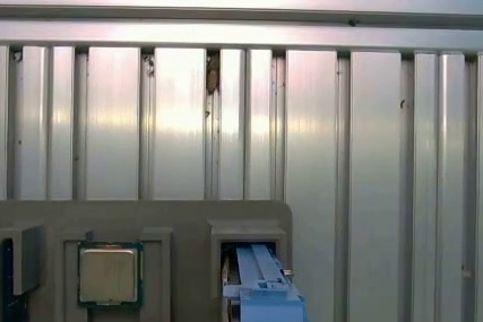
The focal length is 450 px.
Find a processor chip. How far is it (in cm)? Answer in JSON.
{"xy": [106, 266], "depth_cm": 25.0}
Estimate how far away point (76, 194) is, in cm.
27.2
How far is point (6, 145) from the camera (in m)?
0.270
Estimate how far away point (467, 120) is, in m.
0.279
